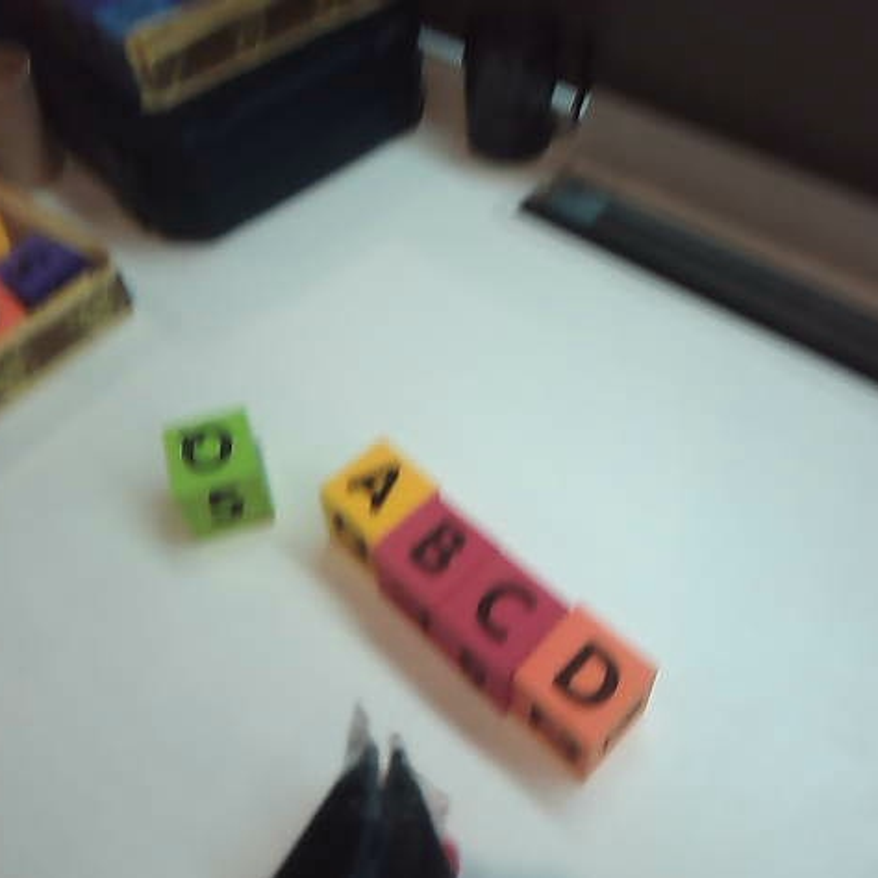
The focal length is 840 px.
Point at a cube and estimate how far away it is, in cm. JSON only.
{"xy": [380, 489], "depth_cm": 47.3}
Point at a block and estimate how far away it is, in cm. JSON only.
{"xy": [582, 686], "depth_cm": 40.1}
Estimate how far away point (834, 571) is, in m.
0.489
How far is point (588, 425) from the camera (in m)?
0.559
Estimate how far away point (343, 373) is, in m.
0.594
